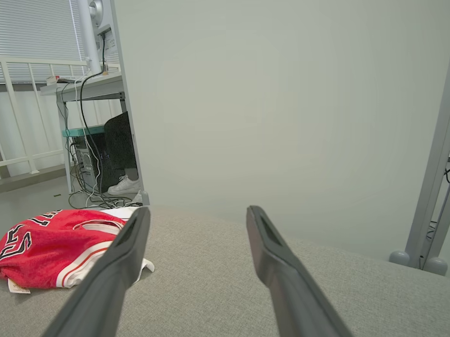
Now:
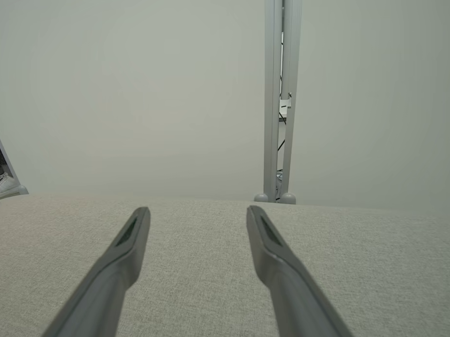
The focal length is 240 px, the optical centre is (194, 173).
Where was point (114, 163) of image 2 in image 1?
[233, 187]
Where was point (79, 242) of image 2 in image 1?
[235, 273]
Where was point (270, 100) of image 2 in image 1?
[437, 148]
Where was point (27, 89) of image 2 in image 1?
[168, 111]
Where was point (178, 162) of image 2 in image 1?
[303, 198]
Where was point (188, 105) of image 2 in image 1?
[328, 142]
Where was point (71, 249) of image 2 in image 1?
[230, 278]
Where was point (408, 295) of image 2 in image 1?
out of view
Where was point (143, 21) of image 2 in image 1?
[295, 58]
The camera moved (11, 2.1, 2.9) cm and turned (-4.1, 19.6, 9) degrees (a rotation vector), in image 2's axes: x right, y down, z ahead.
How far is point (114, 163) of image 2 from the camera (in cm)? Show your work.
Same point in image 1: (233, 187)
Lens distortion: small
Corrected for the turn = (233, 187) rotated by (4.1, -19.6, -9) degrees = (151, 170)
Parallax in x = 151 - 114 = 37 px
Pixels from centre = 151 - 194 = -43 px
Depth = (focal length * move right - pixels from centre * move ahead) / parallax = (240 * 11 - (-43) * 2.9) / 37 = (2640 - (-124.7)) / 37 = 2764.7 / 37 = 74.7 cm
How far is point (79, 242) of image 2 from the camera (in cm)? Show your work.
Same point in image 1: (235, 273)
Lens distortion: small
Corrected for the turn = (235, 273) rotated by (4.1, -19.6, -9) degrees = (166, 252)
Parallax in x = 166 - 79 = 87 px
Pixels from centre = 166 - 194 = -28 px
Depth = (focal length * move right - pixels from centre * move ahead) / parallax = (240 * 11 - (-28) * 2.9) / 87 = (2640 - (-81.2)) / 87 = 2721.2 / 87 = 31.3 cm
